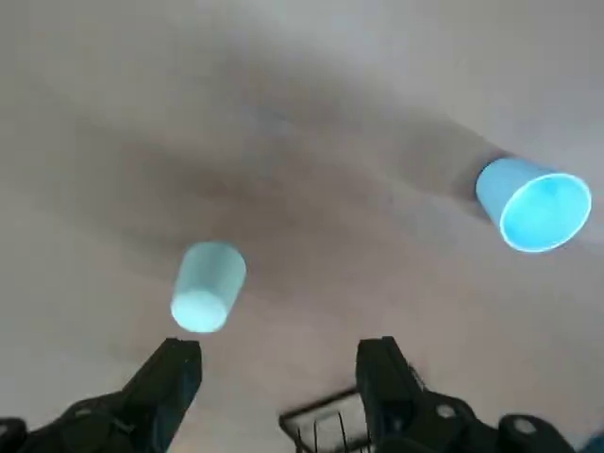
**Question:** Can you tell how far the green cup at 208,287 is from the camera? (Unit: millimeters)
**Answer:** 367 millimeters.

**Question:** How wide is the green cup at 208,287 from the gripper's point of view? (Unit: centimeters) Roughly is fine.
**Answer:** 7 centimeters.

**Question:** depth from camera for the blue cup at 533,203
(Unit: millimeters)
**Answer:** 379 millimeters.

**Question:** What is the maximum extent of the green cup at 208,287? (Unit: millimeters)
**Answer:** 106 millimeters.

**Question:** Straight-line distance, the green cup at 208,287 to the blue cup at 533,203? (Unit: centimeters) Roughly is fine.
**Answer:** 35 centimeters.

